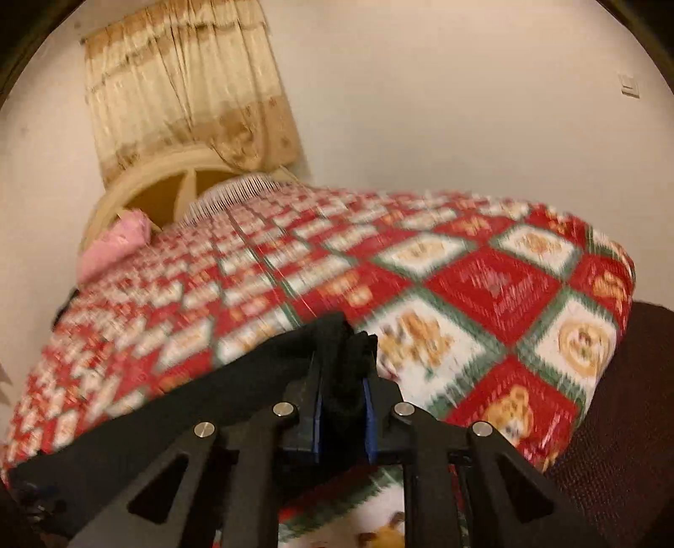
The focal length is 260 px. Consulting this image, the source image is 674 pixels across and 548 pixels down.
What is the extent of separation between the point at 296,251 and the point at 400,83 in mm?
1218

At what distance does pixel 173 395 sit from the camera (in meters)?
0.169

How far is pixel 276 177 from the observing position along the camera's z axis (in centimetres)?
164.6

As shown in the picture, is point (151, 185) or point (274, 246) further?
point (151, 185)

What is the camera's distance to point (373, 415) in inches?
2.95

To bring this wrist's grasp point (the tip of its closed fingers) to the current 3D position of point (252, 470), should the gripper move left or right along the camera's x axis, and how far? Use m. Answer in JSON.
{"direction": "left", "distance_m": 0.022}

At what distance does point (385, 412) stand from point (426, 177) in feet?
4.658

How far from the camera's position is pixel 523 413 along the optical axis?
0.318 ft

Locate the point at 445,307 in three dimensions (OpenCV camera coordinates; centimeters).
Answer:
(7.9, 1.3, 18.2)

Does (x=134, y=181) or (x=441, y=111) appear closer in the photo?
(x=441, y=111)

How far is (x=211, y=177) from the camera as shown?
1471 millimetres

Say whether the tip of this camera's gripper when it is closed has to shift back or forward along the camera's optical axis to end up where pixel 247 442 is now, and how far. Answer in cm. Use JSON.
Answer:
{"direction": "back", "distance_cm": 7.0}

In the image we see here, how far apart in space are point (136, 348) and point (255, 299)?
239 millimetres

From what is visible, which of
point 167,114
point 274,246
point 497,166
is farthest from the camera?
point 167,114

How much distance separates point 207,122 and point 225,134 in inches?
7.05

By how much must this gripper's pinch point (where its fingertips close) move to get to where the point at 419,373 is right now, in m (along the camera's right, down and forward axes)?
(0.046, 0.012, 0.013)

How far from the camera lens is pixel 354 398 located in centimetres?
9.2

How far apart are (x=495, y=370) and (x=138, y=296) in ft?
2.490

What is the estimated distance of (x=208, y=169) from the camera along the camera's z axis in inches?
56.63

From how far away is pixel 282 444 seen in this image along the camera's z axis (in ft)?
0.209

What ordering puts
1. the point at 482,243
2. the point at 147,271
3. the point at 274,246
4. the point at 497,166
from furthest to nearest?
the point at 497,166 > the point at 147,271 > the point at 274,246 > the point at 482,243

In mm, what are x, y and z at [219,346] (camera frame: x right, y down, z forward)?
(-116, 54, 228)

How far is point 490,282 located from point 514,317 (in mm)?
47

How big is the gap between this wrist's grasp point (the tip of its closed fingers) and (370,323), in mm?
66

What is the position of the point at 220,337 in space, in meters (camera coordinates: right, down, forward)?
(-0.123, 0.048, 0.244)

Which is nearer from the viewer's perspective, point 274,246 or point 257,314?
point 257,314

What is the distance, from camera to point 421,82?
92.4 centimetres
